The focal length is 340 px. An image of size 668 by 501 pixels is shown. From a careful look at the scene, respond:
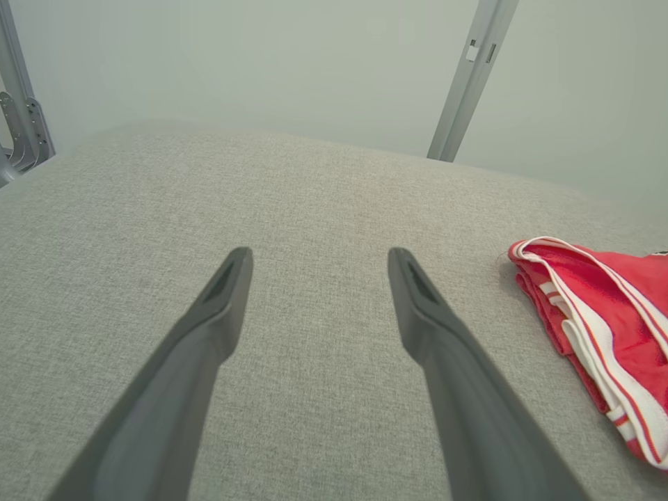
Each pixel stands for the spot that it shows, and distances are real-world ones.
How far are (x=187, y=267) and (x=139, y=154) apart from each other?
18.9 cm

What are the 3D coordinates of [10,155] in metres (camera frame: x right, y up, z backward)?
(-0.768, 0.225, -0.725)

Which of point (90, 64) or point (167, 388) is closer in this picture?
point (167, 388)

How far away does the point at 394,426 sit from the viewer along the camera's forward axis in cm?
18.6

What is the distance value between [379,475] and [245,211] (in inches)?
8.40

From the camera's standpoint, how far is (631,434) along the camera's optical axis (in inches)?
7.38

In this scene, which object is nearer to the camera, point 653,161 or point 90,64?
point 90,64

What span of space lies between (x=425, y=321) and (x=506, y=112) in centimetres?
76.8

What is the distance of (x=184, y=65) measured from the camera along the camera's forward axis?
63.4 centimetres

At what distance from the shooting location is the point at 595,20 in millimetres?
588

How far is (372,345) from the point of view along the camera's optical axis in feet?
0.709

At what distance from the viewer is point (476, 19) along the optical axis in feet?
1.936

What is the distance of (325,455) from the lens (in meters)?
0.172

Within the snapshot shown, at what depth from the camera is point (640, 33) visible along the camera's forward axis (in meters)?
0.598

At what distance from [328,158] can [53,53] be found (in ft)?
2.177

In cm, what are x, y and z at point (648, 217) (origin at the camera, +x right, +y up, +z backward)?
(37.7, 4.0, -42.1)

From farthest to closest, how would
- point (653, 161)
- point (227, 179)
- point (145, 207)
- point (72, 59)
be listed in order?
1. point (653, 161)
2. point (72, 59)
3. point (227, 179)
4. point (145, 207)

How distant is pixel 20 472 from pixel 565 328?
0.313m

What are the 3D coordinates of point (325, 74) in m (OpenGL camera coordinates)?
(-0.017, 0.341, -0.649)

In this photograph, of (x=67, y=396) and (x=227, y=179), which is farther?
(x=227, y=179)

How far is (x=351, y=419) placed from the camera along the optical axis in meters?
0.184

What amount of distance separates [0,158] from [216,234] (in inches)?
29.67

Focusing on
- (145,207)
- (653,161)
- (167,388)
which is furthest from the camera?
(653,161)
